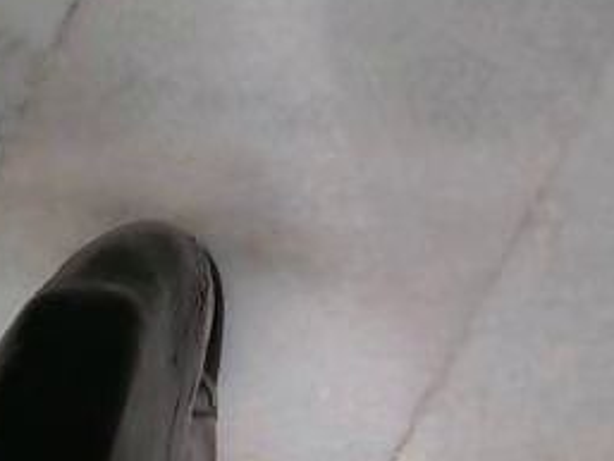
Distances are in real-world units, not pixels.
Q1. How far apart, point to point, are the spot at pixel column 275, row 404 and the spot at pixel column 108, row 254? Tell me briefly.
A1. ~548 mm

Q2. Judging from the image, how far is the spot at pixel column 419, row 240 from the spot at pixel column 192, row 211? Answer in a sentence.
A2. My estimate is 146 mm.

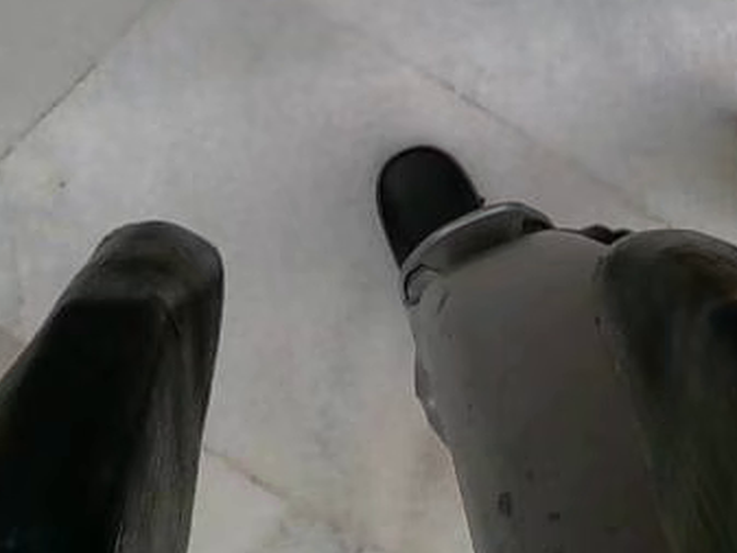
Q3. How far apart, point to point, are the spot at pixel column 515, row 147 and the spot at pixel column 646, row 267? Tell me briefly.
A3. ~535 mm

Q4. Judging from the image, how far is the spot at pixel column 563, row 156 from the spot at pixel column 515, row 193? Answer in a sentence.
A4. My estimate is 42 mm.

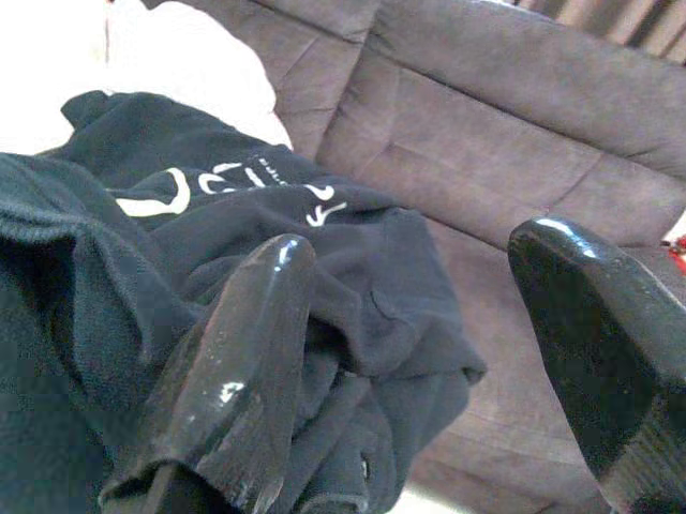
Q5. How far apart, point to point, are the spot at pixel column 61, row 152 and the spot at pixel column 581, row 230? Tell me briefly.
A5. ~256 mm

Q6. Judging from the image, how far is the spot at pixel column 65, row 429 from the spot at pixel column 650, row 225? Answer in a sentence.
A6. My estimate is 1183 mm.

